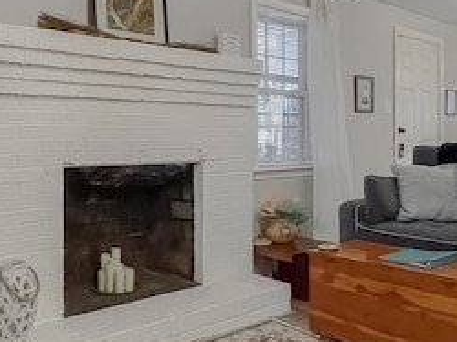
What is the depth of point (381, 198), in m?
3.465
